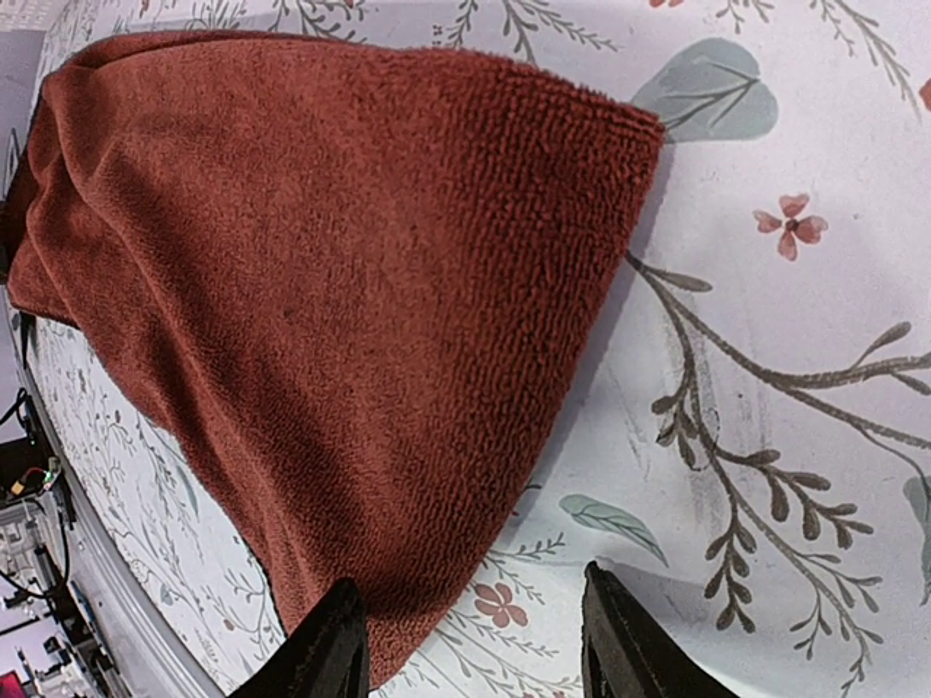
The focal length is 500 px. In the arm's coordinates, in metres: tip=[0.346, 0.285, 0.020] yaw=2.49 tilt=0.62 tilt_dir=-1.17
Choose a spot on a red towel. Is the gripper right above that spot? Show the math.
Red towel: pixel (335, 258)
Spot straight below the gripper: (506, 567)
Gap right in the image ~ -0.034 m
Gap up in the image ~ 0.070 m
Image right, in the arm's axes = (cos(yaw), sin(yaw)) = (cos(2.49), sin(2.49)) = (-0.795, 0.606)
Image up, in the arm's axes = (-sin(yaw), cos(yaw)) = (-0.606, -0.795)
Move = gap right * image right + gap up * image up = -0.034 * (-0.795, 0.606) + 0.070 * (-0.606, -0.795) = (-0.015, -0.076) m
Target = tip + move = (0.346, 0.285) + (-0.015, -0.076) = (0.331, 0.209) m
Distance to move = sqrt((-0.015)**2 + (-0.076)**2) = 0.077 m
Lined up (within 0.02 m)? 0.077 >= 0.02, so no
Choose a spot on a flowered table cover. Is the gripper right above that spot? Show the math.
Flowered table cover: pixel (738, 461)
Spot straight below the gripper: (506, 567)
Gap right in the image ~ 0.047 m
Gap up in the image ~ 0.033 m
Image right, in the arm's axes = (cos(yaw), sin(yaw)) = (cos(2.49), sin(2.49)) = (-0.795, 0.606)
Image up, in the arm's axes = (-sin(yaw), cos(yaw)) = (-0.606, -0.795)
Move = gap right * image right + gap up * image up = 0.047 * (-0.795, 0.606) + 0.033 * (-0.606, -0.795) = (-0.057, 0.002) m
Target = tip + move = (0.346, 0.285) + (-0.057, 0.002) = (0.289, 0.287) m
Distance to move = sqrt((-0.057)**2 + 0.002**2) = 0.057 m
Lined up (within 0.02 m)? 0.057 >= 0.02, so no
